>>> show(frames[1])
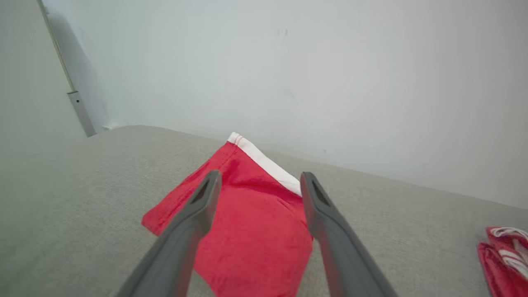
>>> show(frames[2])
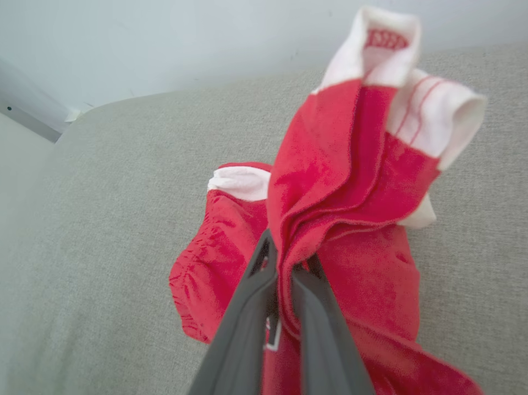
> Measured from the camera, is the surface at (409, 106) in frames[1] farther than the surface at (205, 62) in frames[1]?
No.
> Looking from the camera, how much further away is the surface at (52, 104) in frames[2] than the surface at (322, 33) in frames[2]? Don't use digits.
Eighteen inches.
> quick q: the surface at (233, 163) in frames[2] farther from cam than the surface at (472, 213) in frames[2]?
Yes.
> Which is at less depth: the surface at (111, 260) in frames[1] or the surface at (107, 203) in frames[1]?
The surface at (111, 260) in frames[1].
